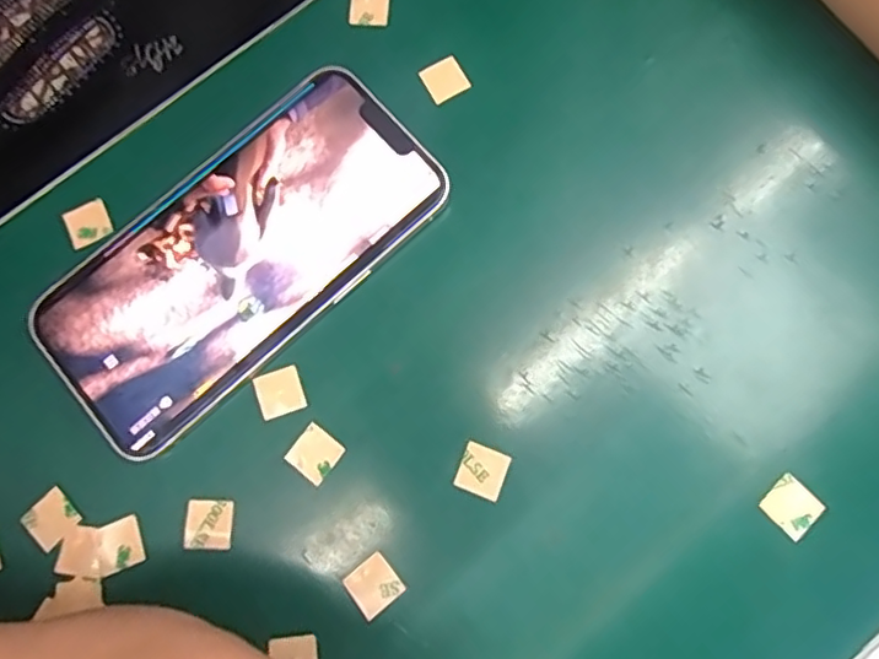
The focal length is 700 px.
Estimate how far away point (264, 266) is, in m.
0.246
